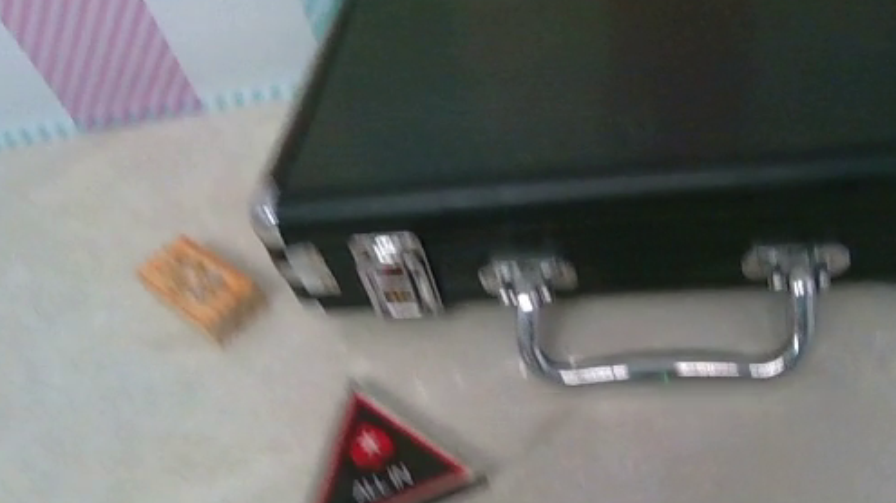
quick one: in the image, would the small orange block @ (198, 284) go down or up to get to the red-and-black triangle tag?
=> down
With the small orange block @ (198, 284) as the fixed target, is the chrome handle moved down or up in the image?
=> up
Horizontal direction for moving the red-and-black triangle tag to the small orange block @ (198, 284)? (left/right)
=> left
Based on the image, is the small orange block @ (198, 284) less than 2 cm across?
=> no
Horizontal direction for moving the small orange block @ (198, 284) to the chrome handle? (left/right)
=> right
